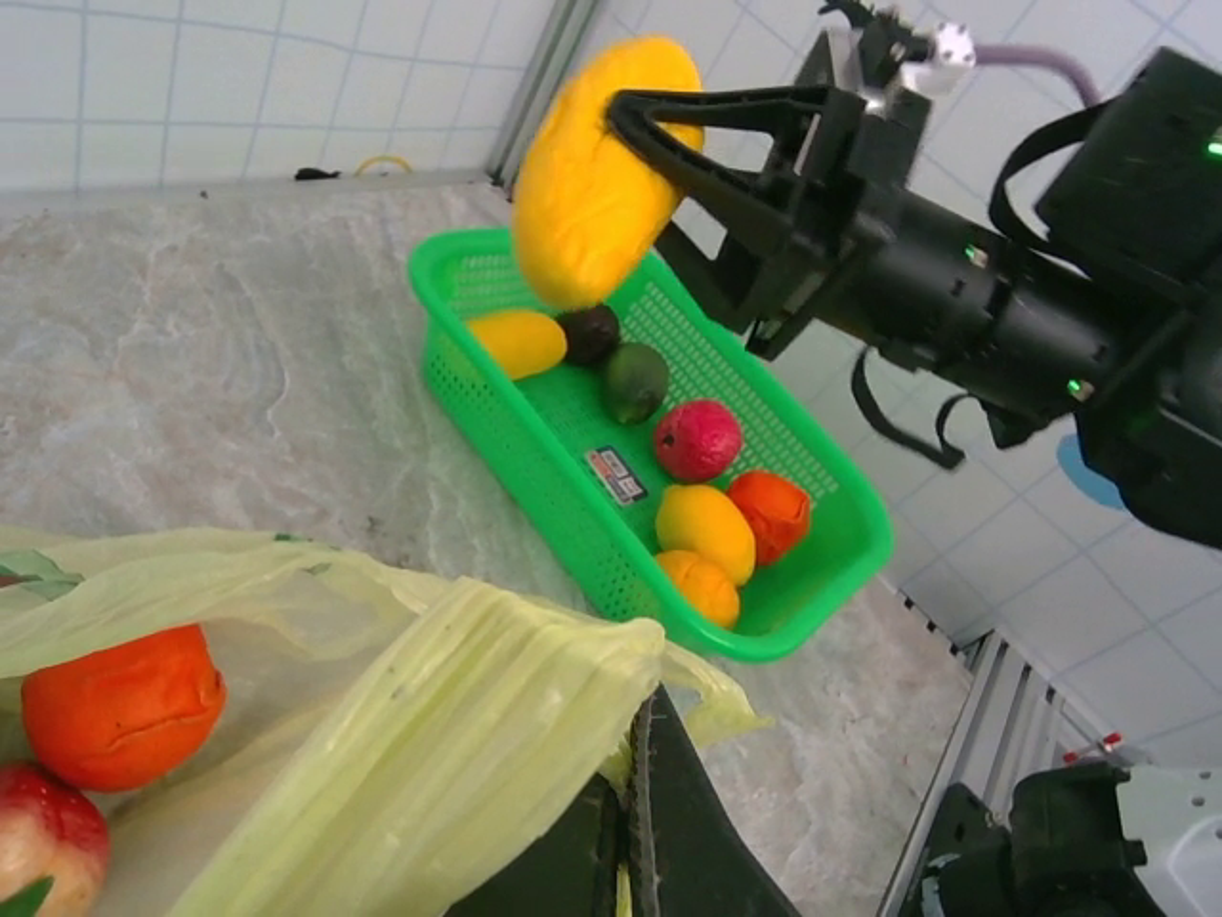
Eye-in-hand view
| the red fruit at x=697, y=438 to the orange fruit at x=111, y=717 straight line | 42.5 cm. |
| the red fruit at x=697, y=438 width, estimated | 7.0 cm. |
| point-to-point distance the green basket at x=537, y=428–the yellow fruit at x=701, y=520 | 15.1 cm. |
| farther from lens, the red fruit at x=697, y=438 or the orange fruit at x=111, y=717 | The red fruit. |
